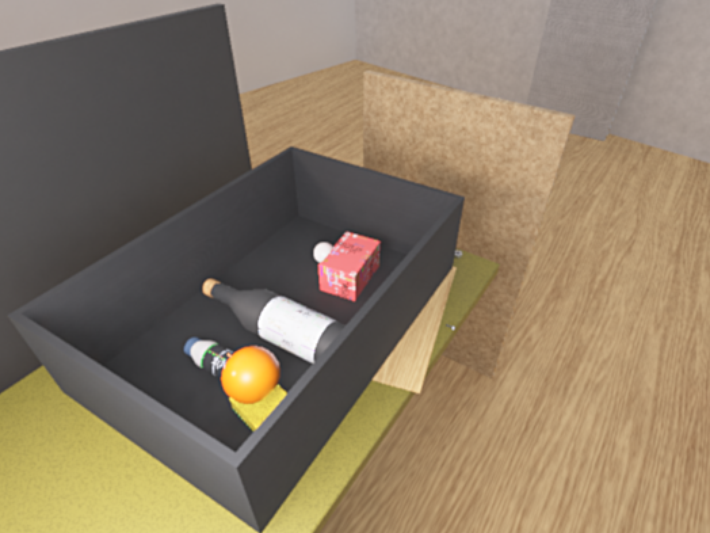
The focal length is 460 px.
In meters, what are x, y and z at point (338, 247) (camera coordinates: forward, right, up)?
(0.893, -0.033, 0.036)

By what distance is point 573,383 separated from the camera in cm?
157.3

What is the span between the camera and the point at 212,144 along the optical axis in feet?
3.73

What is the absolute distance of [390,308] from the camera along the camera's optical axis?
68.9 cm

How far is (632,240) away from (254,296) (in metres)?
2.11

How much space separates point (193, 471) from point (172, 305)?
1.200 feet

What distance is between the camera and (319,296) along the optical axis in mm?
879

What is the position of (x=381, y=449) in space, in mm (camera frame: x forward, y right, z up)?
(1390, 82, -564)

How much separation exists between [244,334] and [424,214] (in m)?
0.41

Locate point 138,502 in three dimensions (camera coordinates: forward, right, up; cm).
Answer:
(58.7, -27.8, -30.4)

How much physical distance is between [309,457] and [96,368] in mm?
285

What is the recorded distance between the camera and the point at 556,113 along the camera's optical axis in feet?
3.35

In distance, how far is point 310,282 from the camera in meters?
0.91

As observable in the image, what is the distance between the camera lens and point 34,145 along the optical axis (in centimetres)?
81.8

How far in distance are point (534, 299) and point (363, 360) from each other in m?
1.45

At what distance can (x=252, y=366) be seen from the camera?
2.016 ft

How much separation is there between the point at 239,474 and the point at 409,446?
1045 millimetres

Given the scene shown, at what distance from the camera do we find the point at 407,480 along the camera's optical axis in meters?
1.31
